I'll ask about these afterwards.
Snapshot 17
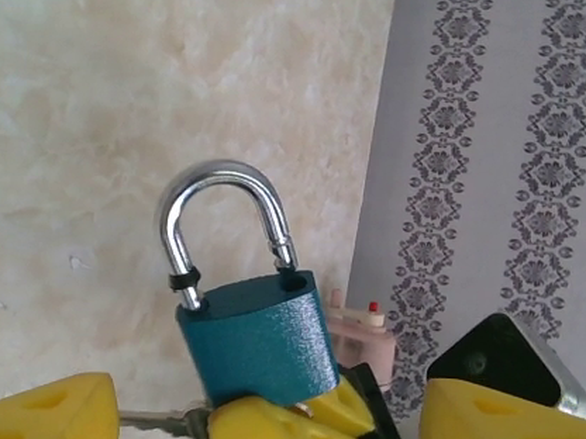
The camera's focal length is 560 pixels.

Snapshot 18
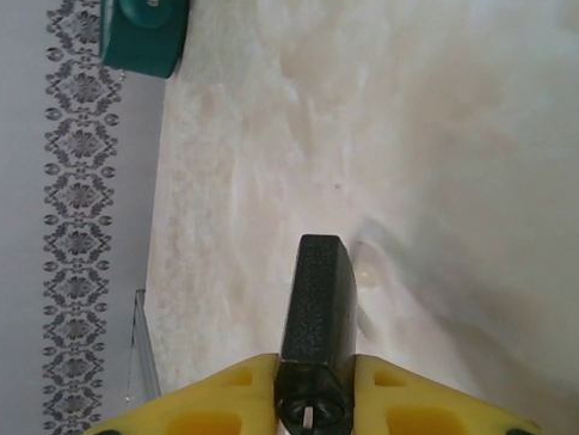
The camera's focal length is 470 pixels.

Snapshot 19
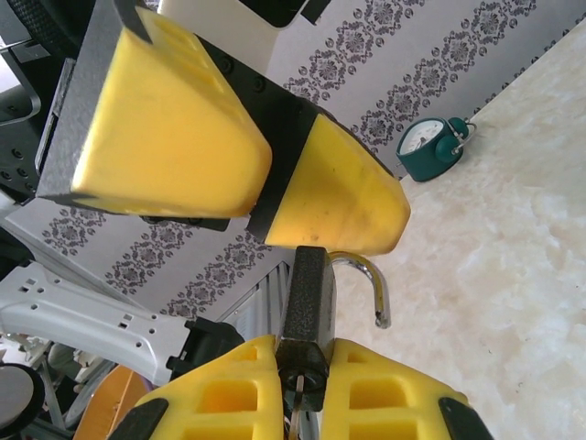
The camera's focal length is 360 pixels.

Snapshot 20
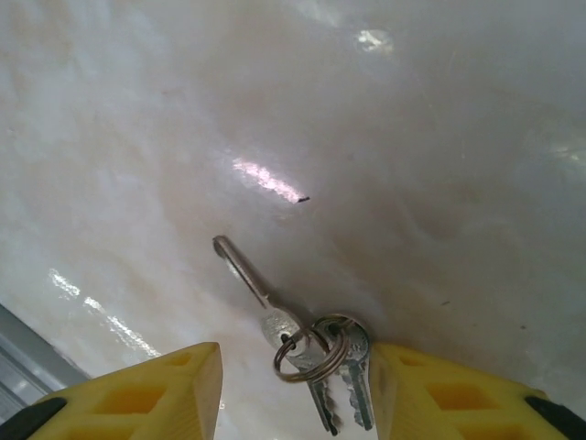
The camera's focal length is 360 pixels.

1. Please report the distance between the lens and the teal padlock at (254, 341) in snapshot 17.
14.1 centimetres
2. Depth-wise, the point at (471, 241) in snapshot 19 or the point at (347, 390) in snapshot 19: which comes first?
the point at (347, 390) in snapshot 19
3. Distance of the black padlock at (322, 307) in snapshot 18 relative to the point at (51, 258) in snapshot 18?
54.5 centimetres
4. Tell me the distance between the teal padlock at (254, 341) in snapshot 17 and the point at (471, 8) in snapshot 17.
69.9 centimetres
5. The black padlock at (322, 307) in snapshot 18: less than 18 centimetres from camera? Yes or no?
yes
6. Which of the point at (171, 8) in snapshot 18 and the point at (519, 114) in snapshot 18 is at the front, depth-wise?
the point at (519, 114) in snapshot 18
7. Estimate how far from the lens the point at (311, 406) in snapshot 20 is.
11.0 centimetres
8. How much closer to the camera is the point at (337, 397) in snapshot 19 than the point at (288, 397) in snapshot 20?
4.7 centimetres
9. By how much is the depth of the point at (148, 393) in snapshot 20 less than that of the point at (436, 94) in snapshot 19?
55.4 centimetres
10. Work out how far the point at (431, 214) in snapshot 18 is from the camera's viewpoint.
10.8 centimetres
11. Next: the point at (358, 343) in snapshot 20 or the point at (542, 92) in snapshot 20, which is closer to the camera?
the point at (542, 92) in snapshot 20
